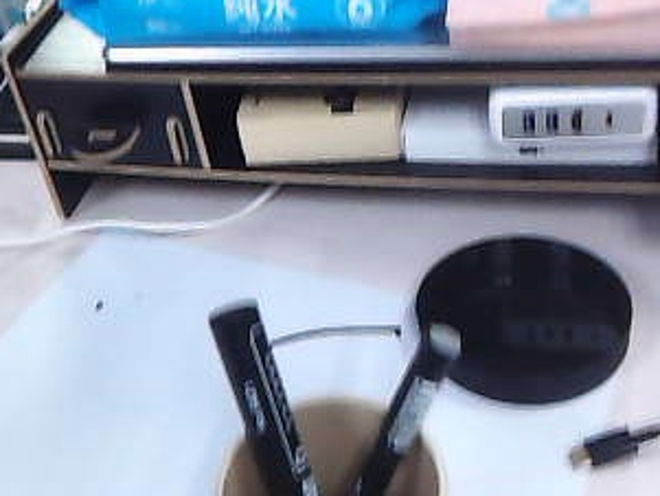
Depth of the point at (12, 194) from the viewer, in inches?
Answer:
25.3 inches
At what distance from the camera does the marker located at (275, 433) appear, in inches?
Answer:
13.3 inches
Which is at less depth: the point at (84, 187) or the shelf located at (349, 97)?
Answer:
The shelf located at (349, 97)
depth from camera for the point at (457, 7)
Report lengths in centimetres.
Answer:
45.2 centimetres
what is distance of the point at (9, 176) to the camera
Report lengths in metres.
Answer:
0.660 metres
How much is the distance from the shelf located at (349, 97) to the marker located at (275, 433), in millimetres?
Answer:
248 millimetres
